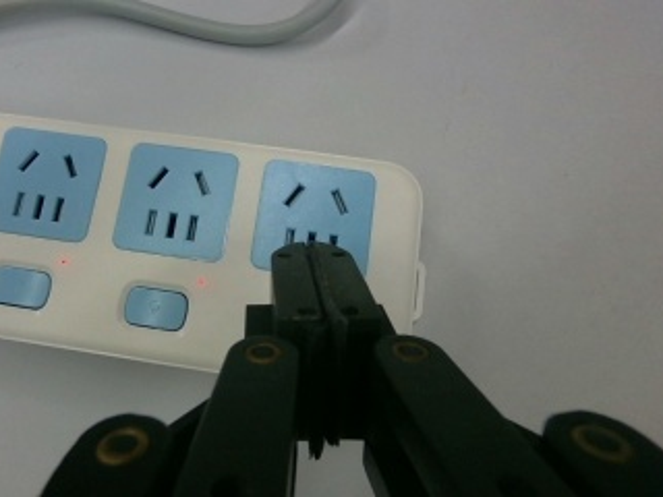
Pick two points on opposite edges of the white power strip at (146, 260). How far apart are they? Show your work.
True size ≈ 6.9 cm
Edges: (134, 357), (162, 135)
Size in the image = sqrt((162 - 134)^2 + (357 - 135)^2) = 224 px
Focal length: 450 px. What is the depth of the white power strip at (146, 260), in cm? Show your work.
Distance = focal length * true size / size in the image = 450 * 6.9 / 224 = 13.9 cm
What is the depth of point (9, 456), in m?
0.152
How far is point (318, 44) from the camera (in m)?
0.180
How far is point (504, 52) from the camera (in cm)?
17.7
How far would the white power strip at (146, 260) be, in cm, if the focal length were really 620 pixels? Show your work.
Distance = focal length * true size / size in the image = 620 * 6.9 / 224 = 19.1 cm
